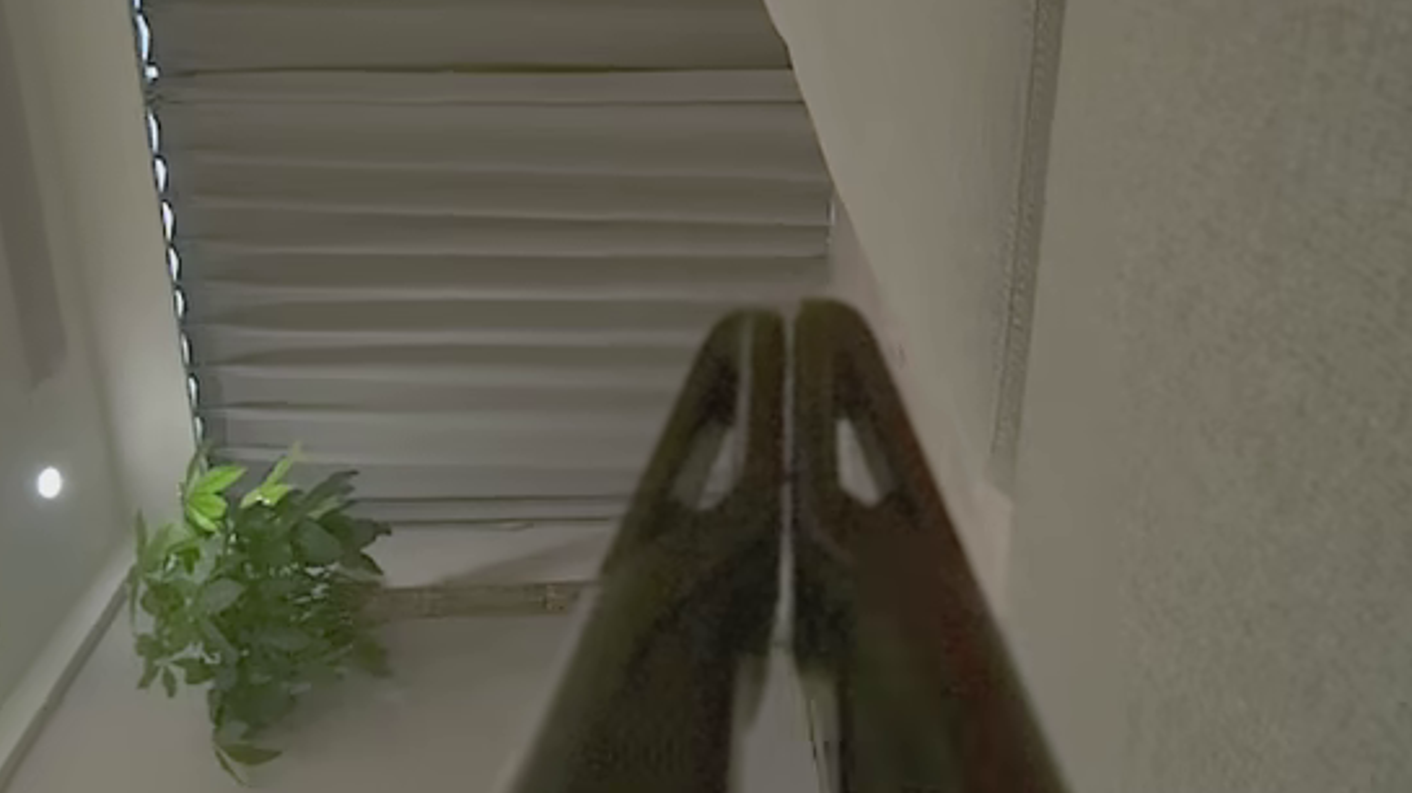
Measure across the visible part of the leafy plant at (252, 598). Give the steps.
Real span: about 70.9 cm
Edge pixels: (144, 677), (364, 517)
Span in pixels = sqrt((364 - 144)^2 + (677 - 517)^2) = 272 px
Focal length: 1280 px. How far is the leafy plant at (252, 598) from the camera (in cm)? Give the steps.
Depth = focal length * real span / span in pixels = 1280 * 70.9 / 272 = 333.6 cm
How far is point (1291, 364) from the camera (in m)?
0.229
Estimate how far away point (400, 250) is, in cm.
386.9
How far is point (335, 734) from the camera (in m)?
3.330
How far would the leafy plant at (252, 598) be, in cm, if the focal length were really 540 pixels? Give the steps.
Depth = focal length * real span / span in pixels = 540 * 70.9 / 272 = 140.8 cm
